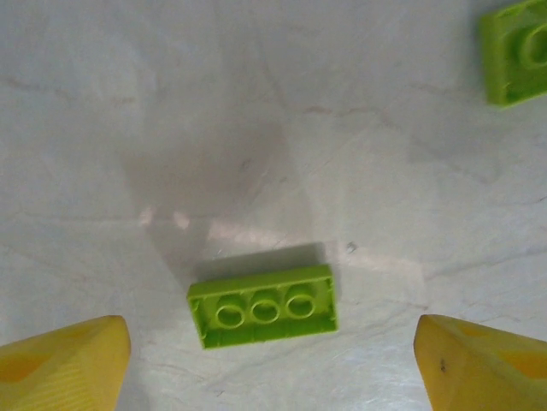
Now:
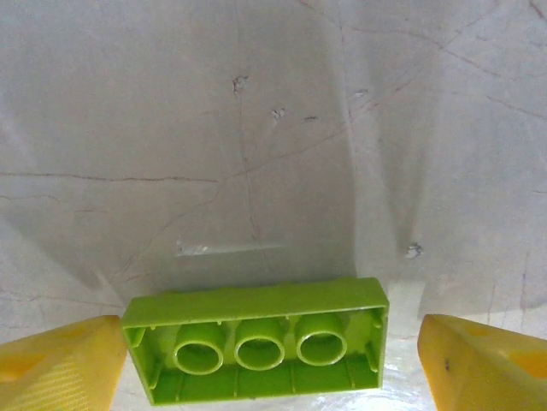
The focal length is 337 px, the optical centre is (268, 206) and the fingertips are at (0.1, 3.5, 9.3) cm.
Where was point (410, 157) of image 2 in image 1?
[340, 197]
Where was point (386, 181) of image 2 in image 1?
[328, 211]
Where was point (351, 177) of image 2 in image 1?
[308, 210]
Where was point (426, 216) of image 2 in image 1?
[354, 228]
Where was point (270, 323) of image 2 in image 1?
[270, 294]
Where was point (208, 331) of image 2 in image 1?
[234, 300]
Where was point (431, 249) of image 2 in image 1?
[361, 247]
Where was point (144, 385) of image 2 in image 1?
[200, 336]
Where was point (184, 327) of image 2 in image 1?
[221, 298]
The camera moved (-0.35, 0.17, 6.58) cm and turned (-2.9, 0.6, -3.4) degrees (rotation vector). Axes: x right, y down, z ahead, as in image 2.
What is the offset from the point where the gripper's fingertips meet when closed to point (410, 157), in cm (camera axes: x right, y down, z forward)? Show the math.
In image 1: (340, 197)
Lens distortion: small
Corrected for the turn = (340, 197) rotated by (2.9, -0.6, 3.4) degrees = (337, 184)
Parallax in x = 337 − 410 = -73 px
Pixels from centre = 337 − 268 = 69 px
Depth = (focal length × move right − pixels from centre × move ahead) / parallax = (337 × (-0.35) − 69 × 6.58) / (-73) = (-117.95 − 454.02) / (-73) = -571.97 / (-73) = 7.8 cm
Right of the camera = (x − centre x) × depth / focal length = (410 − 268) × 7.8 / 337 = 3.3 cm
Down from the camera = (y − centre y) × depth / focal length = (157 − 206) × 7.8 / 337 = -1.1 cm
Offset = (right, down, depth) − fingertips = (3.3, -1.1, 7.8) − (0.1, 3.5, 9.3) = (3.2, -4.6, -1.5) cm
Would the fingertips close on that exact spot? no
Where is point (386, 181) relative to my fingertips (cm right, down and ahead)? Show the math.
In image 1: (328, 211)
Lens distortion: small
Corrected for the turn = (328, 211) rotated by (2.9, -0.6, 3.4) degrees = (324, 197)
Parallax in x = 324 − 386 = -62 px
Pixels from centre = 324 − 268 = 56 px
Depth = (focal length × move right − pixels from centre × move ahead) / parallax = (337 × (-0.35) − 56 × 6.58) / (-62) = (-117.95 − 368.48) / (-62) = -486.43 / (-62) = 7.8 cm
Right of the camera = (x − centre x) × depth / focal length = (386 − 268) × 7.8 / 337 = 2.7 cm
Down from the camera = (y − centre y) × depth / focal length = (181 − 206) × 7.8 / 337 = -0.6 cm
Offset = (right, down, depth) − fingertips = (2.7, -0.6, 7.8) − (0.1, 3.5, 9.3) = (2.6, -4.1, -1.5) cm
Would the fingertips close on that exact spot? no
